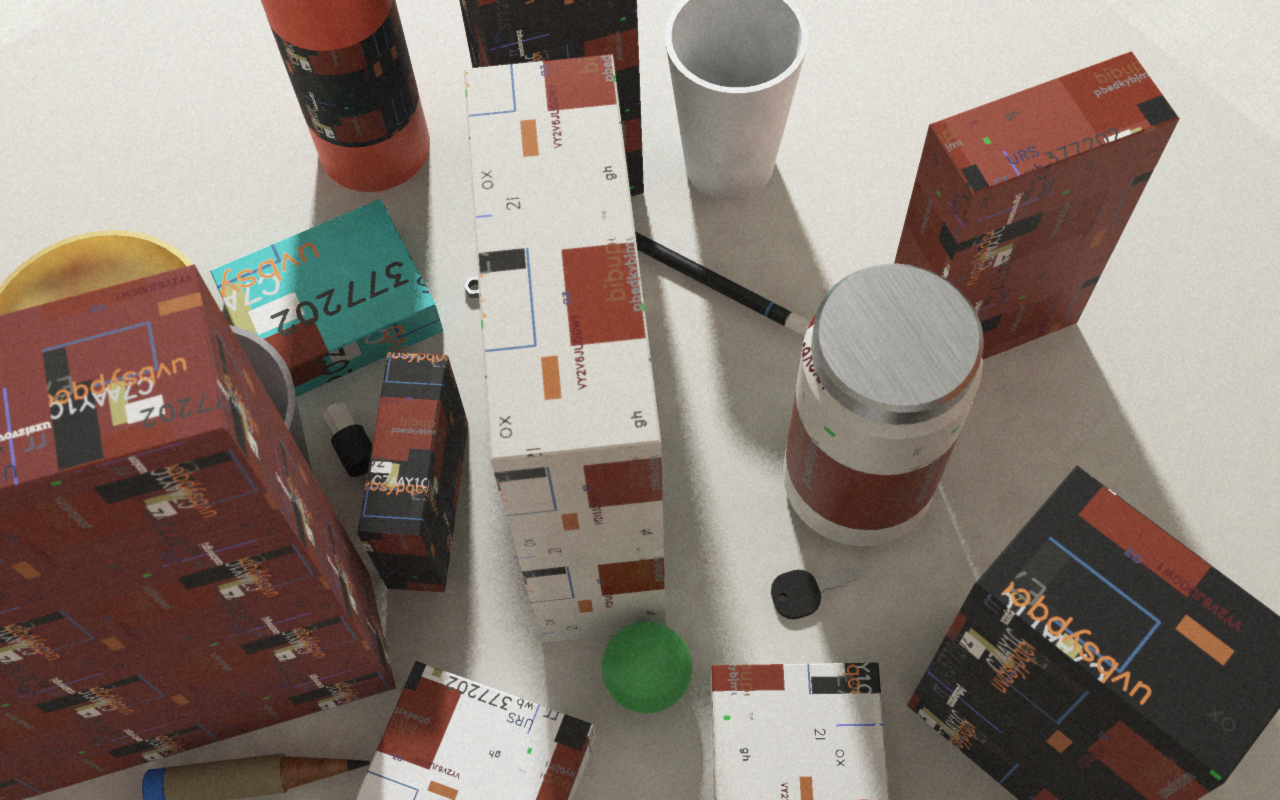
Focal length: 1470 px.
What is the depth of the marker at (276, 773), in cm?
61.2
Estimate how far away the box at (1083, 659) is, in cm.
46.1
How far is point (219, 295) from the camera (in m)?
0.755
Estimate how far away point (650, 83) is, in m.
0.808
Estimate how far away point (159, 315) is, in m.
0.429
